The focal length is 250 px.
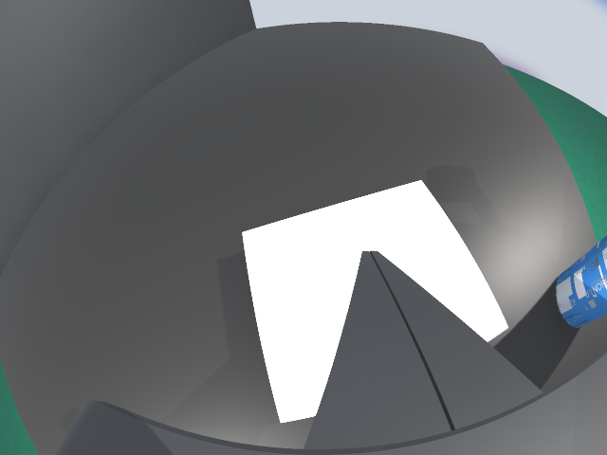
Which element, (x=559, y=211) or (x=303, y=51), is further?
(x=303, y=51)

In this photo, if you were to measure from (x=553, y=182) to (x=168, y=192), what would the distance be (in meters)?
0.457

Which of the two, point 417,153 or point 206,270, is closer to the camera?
point 206,270

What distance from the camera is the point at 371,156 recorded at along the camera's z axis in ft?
0.771

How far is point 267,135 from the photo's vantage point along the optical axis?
0.281m

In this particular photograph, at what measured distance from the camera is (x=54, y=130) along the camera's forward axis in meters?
0.323

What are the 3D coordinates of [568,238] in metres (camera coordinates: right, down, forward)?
(0.266, 0.011, 0.146)

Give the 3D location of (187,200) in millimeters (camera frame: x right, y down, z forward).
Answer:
(-121, -28, 238)

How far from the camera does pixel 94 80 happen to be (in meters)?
0.371

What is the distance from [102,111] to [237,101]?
1.365 feet

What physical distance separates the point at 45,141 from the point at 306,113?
0.579 meters

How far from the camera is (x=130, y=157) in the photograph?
32.3cm

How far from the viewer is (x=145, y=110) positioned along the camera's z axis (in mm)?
442

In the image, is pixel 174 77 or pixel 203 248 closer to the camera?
pixel 203 248

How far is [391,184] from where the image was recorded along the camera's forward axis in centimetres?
21.1

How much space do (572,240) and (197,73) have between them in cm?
78.5

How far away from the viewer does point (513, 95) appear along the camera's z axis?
0.994ft

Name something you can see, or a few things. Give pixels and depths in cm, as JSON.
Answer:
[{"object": "box", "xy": [322, 275], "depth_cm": 14.5}]
